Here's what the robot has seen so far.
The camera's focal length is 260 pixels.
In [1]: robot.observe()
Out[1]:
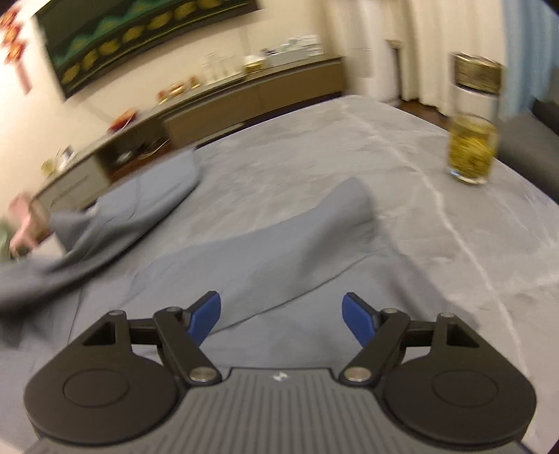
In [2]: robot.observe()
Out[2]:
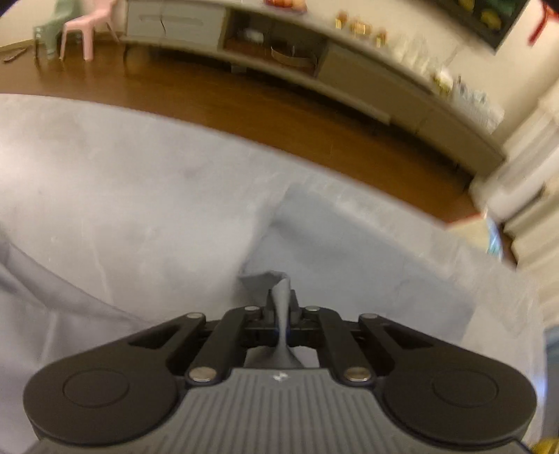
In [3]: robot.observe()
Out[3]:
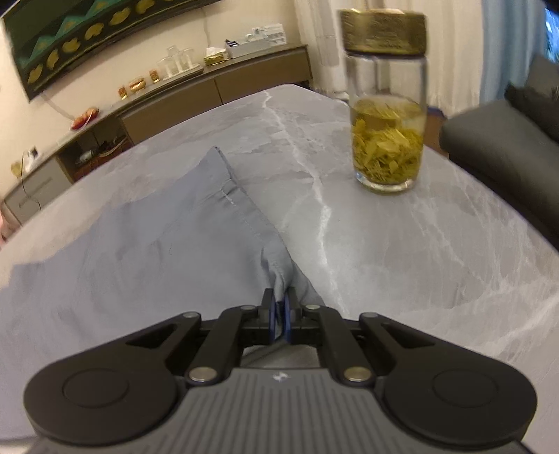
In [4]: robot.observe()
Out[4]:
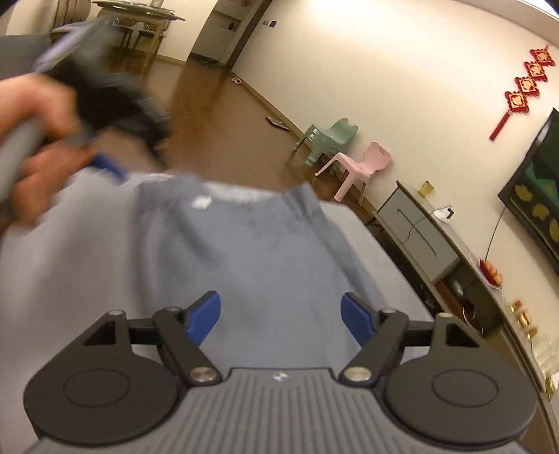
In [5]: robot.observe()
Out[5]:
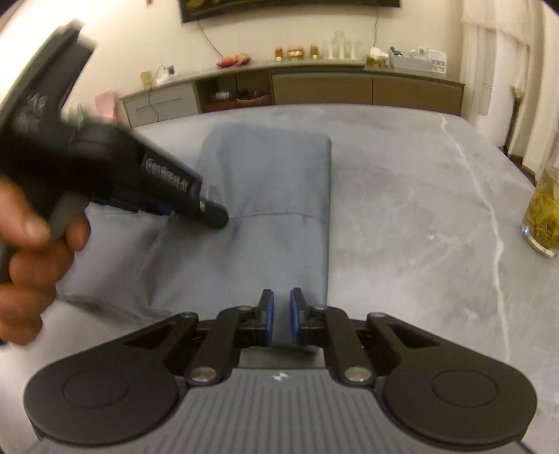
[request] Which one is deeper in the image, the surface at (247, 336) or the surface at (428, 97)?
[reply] surface at (428, 97)
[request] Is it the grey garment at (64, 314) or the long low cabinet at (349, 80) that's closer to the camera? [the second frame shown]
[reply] grey garment
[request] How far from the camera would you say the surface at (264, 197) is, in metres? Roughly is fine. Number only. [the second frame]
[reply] 0.26
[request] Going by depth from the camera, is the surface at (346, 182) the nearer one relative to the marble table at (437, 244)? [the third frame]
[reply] no
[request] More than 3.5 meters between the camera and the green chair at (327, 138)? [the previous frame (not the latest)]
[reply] no
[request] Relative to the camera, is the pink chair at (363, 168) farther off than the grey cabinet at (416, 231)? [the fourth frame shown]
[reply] yes
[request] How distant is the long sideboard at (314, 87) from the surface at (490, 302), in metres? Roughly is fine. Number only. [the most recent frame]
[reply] 1.46
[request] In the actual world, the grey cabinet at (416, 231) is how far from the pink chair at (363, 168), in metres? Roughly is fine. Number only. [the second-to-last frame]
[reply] 0.83
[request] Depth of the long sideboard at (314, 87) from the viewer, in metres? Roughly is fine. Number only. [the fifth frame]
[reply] 1.29
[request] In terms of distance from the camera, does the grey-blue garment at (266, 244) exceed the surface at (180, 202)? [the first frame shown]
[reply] no
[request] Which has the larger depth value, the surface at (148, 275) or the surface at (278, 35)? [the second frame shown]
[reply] surface at (278, 35)
